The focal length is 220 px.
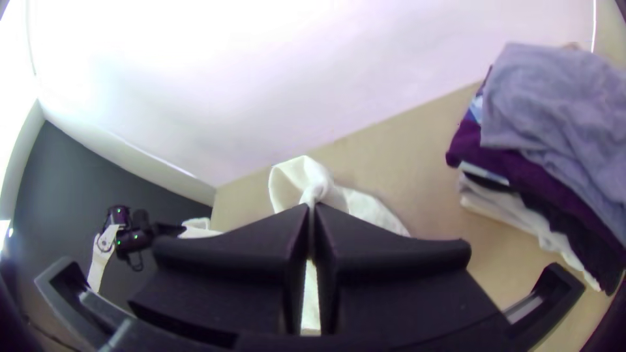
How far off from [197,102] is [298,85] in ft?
1.045

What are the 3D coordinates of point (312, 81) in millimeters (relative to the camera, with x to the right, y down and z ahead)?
(-2, -163, 525)

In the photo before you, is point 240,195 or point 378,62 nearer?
point 378,62

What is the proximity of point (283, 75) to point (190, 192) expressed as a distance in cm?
131.0

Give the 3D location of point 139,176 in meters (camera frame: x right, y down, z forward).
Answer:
(-1.284, 0.203, 1.274)

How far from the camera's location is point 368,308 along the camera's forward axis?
3.2cm

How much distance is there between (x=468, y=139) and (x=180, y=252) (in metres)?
0.261

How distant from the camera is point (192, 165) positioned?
1.004m

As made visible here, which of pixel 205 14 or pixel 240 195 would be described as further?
pixel 240 195

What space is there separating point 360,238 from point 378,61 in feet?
1.569

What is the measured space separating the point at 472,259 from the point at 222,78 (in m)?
0.639

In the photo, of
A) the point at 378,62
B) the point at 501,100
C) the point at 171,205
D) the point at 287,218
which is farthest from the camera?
the point at 171,205

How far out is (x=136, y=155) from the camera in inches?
38.14

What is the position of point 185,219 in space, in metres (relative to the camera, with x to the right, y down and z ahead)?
(-0.977, 0.533, 1.450)

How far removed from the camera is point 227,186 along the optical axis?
791 mm

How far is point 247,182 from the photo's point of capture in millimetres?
698

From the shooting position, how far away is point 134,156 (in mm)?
980

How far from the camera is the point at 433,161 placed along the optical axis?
0.332m

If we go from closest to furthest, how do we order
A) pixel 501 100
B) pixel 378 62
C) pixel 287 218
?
pixel 287 218 < pixel 501 100 < pixel 378 62

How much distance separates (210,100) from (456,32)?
0.655m

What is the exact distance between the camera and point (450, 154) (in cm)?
21.6

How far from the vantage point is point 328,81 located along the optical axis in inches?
20.44

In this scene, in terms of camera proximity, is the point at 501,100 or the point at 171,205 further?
the point at 171,205
